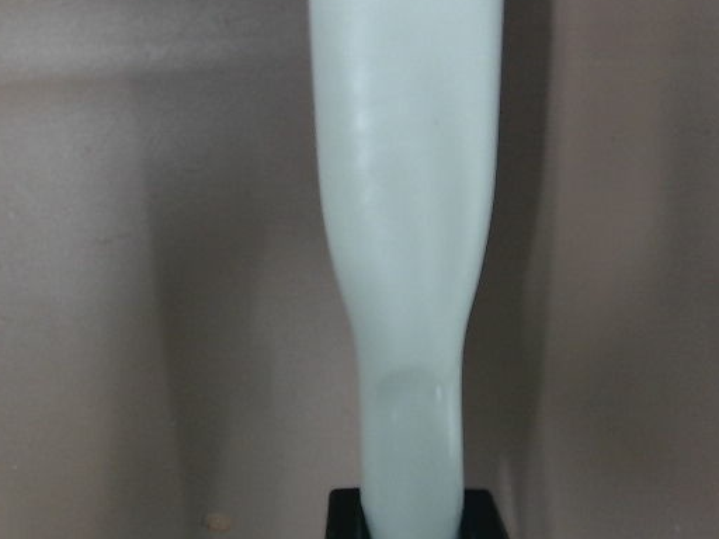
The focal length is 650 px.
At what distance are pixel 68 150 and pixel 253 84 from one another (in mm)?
60

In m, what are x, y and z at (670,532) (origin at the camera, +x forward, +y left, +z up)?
(0.208, -0.102, -0.086)

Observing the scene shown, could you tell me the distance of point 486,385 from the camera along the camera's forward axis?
0.203 m

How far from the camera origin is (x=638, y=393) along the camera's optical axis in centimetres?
20.0

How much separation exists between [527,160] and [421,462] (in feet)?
0.314

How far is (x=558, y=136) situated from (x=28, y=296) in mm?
169

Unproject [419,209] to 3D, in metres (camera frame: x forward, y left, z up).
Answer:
(0.139, -0.013, 0.013)

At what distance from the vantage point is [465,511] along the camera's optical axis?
0.147 m

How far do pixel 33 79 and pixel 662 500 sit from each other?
23.4cm

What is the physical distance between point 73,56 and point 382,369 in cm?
13.2

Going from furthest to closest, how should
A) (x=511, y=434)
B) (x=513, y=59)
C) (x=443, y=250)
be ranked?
(x=511, y=434), (x=513, y=59), (x=443, y=250)

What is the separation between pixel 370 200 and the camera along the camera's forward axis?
0.458 feet

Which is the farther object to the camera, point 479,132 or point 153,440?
point 153,440

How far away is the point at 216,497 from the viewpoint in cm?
21.6

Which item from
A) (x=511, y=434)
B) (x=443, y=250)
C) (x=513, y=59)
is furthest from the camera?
(x=511, y=434)

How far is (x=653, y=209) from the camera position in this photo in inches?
7.48

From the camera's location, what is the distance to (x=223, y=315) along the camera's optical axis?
20.4 cm

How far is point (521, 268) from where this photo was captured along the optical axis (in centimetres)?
19.6

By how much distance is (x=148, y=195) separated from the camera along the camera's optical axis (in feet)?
0.652

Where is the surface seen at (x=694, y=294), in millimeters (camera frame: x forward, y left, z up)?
(194, -100, -7)

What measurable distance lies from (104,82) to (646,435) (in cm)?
19.7

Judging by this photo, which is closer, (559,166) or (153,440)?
(559,166)

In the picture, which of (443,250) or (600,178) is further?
(600,178)
